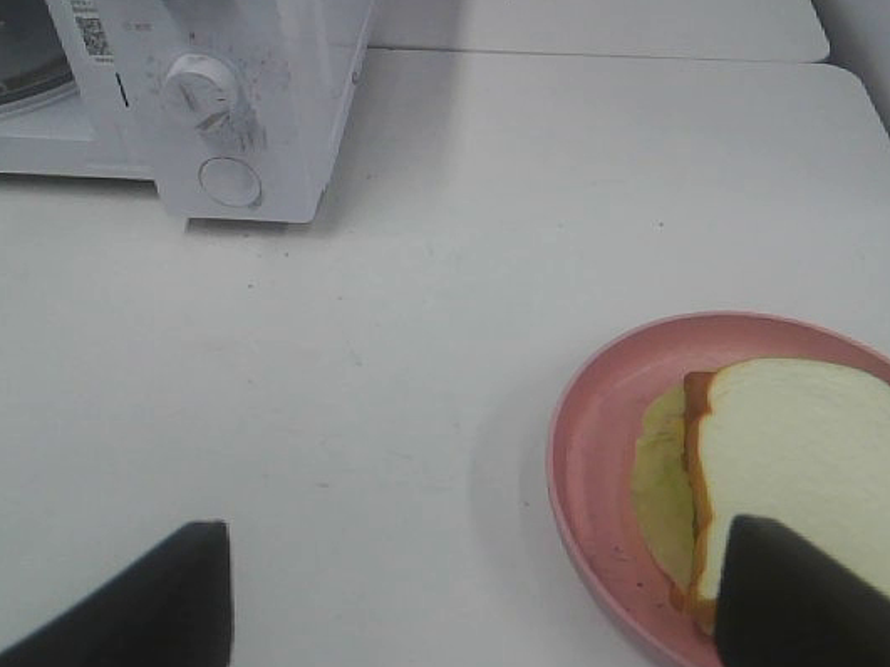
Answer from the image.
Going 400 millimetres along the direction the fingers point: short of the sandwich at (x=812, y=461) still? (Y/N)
N.
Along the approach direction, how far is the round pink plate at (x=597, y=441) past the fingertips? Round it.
~27 centimetres.
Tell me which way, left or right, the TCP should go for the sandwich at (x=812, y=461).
Right.
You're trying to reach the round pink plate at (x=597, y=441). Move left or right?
Right.
